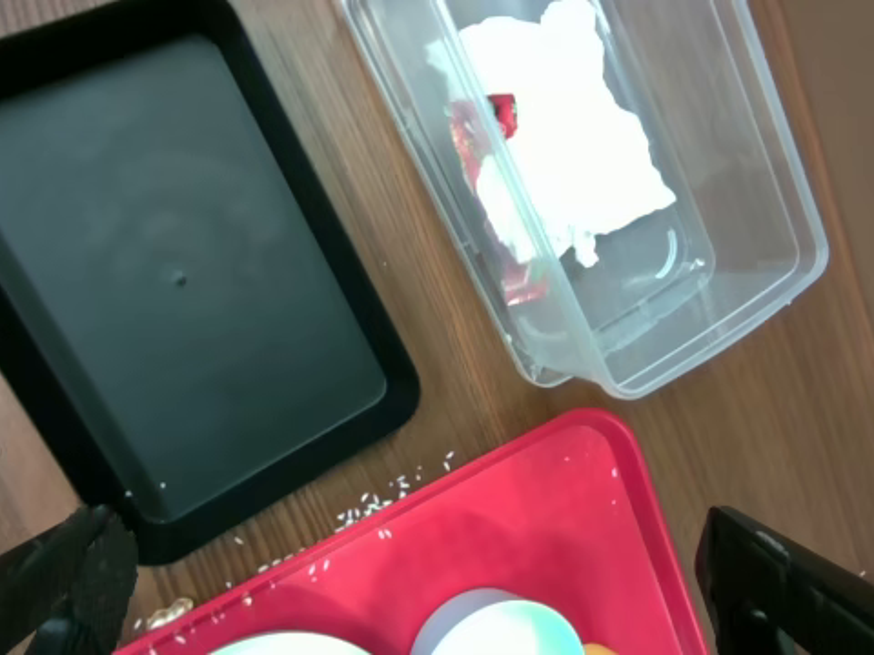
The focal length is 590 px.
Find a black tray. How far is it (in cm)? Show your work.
Pixel: (84, 155)
Opposite edges: (20, 35), (290, 489)
Size in pixels = √((290 - 20)² + (489 - 35)²) = 528 px
Actual size ≈ 28.9 cm
Distance from the camera = focal length · actual size / size in pixels = 590 · 28.9 / 528 = 32.3 cm
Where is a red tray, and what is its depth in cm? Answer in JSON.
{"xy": [538, 524], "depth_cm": 42.1}
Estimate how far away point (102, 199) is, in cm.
33.2
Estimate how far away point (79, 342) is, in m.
0.329
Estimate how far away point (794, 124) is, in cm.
50.1
